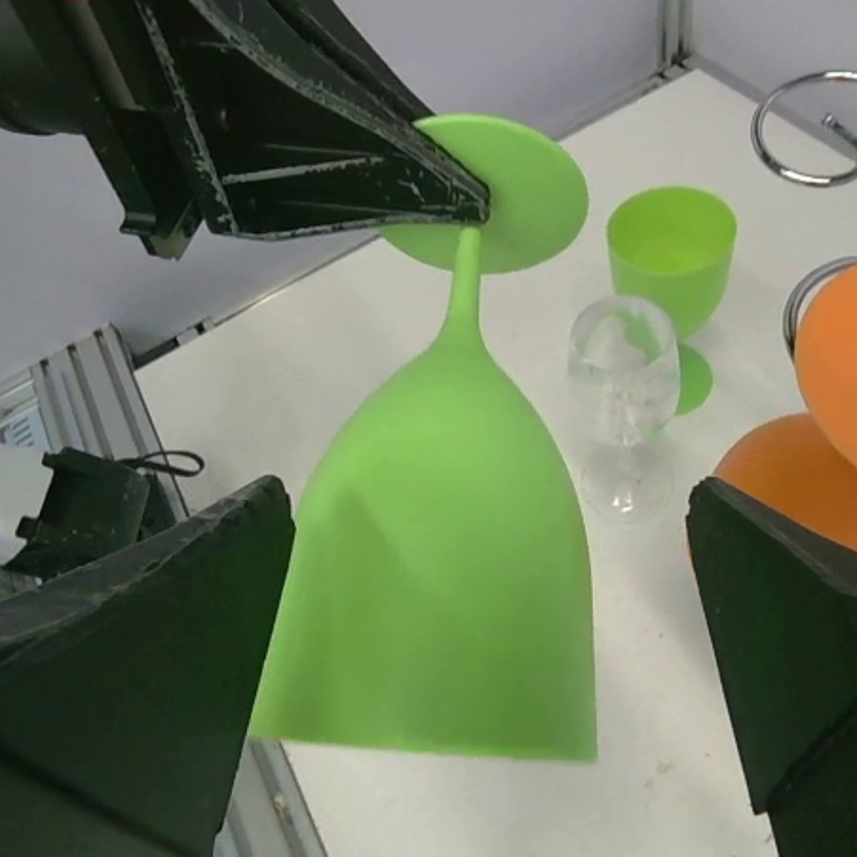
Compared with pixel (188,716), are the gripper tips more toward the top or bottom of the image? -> Top.
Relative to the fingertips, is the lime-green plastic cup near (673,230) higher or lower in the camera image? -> Higher.
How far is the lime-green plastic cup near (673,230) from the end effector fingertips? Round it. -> 42 cm.
